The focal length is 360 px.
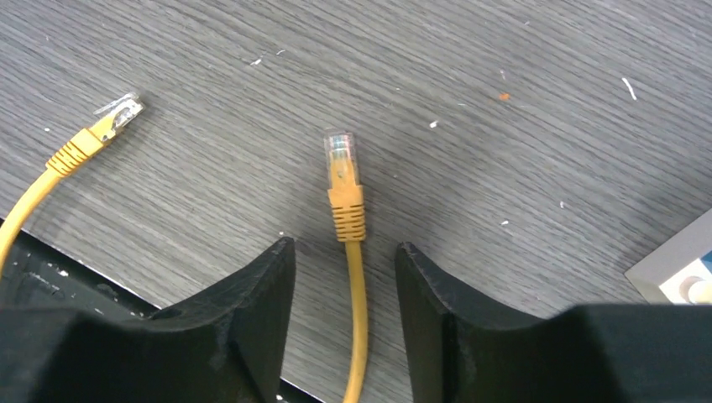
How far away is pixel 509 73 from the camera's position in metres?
0.143

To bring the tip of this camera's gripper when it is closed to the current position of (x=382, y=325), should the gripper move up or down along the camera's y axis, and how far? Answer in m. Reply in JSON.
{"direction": "down", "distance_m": 0.032}

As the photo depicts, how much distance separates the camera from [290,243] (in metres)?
0.143

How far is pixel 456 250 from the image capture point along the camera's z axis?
0.149 metres

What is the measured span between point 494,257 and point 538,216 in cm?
2.4

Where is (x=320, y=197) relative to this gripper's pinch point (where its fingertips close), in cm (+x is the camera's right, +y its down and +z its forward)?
(-1.0, -2.2, 0.3)

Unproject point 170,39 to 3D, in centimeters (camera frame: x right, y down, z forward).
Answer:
(-7.7, -7.0, 15.2)

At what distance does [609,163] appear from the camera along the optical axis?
0.142 metres

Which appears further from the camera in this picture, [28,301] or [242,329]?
[28,301]

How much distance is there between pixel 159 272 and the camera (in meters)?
0.160

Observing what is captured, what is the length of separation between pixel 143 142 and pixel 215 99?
3.7 centimetres

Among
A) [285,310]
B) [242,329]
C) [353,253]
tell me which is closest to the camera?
[242,329]

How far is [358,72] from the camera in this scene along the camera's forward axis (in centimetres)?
14.7

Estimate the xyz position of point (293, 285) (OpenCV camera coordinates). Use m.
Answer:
(-0.024, 0.032, 0.148)

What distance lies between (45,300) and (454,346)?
0.187 meters

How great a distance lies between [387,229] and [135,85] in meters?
0.124

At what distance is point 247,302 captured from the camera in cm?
8.4

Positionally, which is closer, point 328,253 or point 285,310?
point 285,310

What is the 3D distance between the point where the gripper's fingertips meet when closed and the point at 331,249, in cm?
0.7

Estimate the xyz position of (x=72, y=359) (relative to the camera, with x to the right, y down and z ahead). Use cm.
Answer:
(-2.7, 1.5, 3.5)

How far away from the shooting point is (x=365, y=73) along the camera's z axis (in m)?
0.147

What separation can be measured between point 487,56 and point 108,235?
178mm

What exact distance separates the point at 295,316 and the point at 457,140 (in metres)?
0.100

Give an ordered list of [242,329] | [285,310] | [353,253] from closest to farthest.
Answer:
[242,329], [285,310], [353,253]

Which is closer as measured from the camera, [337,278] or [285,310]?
[285,310]

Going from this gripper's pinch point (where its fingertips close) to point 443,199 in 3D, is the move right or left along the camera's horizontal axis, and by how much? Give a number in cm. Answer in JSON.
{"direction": "right", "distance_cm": 4.0}

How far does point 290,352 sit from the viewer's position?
15.8 centimetres
